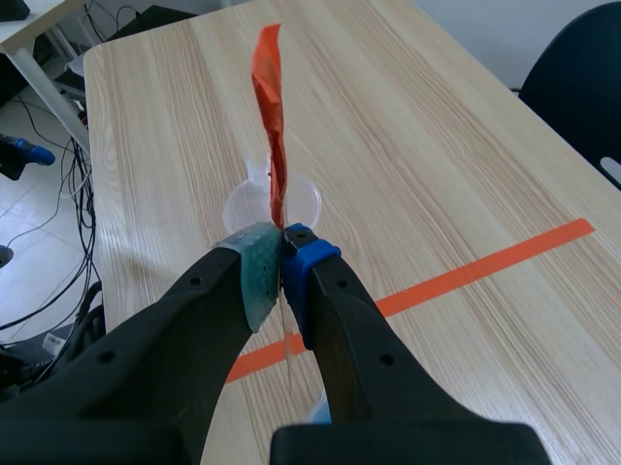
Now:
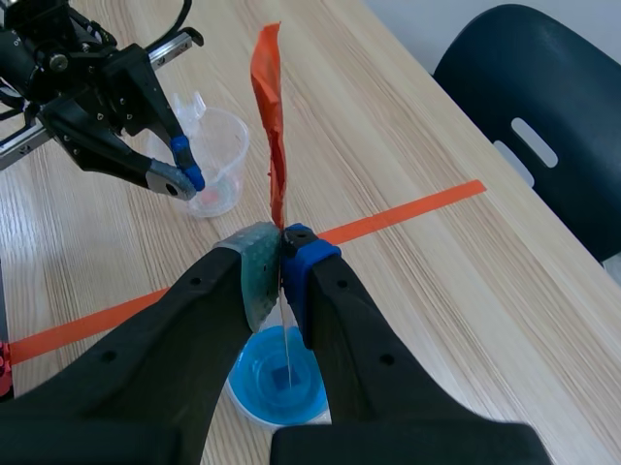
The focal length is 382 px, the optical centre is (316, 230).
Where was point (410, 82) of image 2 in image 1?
[494, 108]
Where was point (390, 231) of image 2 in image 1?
[478, 285]
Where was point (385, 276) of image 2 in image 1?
[474, 339]
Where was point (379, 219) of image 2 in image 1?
[465, 272]
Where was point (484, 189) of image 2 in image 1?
[592, 229]
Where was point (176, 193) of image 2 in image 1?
hidden
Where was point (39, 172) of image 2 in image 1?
[135, 238]
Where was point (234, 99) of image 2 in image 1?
[307, 148]
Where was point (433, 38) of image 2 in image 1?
[519, 42]
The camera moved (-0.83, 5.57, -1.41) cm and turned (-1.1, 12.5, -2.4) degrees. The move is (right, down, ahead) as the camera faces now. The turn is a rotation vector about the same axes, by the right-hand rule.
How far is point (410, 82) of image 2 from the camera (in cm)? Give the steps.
In image 1: (494, 108)
Lens distortion: small
Without the rotation = (494, 108) rotated by (1.1, -12.5, 2.4) degrees = (406, 115)
Shift in y = 115 − 82 = 33 px
Pixels from centre = 115 − 230 = -115 px
Depth = (focal length × move down − pixels from centre × move ahead) ÷ shift = (382 × 5.57 − (-115) × (-1.41)) ÷ 33 = (2127.74 − 162.15) ÷ 33 = 1965.59 ÷ 33 = 59.6 cm
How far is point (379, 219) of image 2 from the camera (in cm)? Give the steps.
In image 1: (465, 272)
Lens distortion: small
Without the rotation = (465, 272) rotated by (1.1, -12.5, 2.4) degrees = (373, 267)
Shift in y = 267 − 219 = 48 px
Pixels from centre = 267 − 230 = 37 px
Depth = (focal length × move down − pixels from centre × move ahead) ÷ shift = (382 × 5.57 − 37 × (-1.41)) ÷ 48 = (2127.74 − (-52.17)) ÷ 48 = 2179.91 ÷ 48 = 45.4 cm
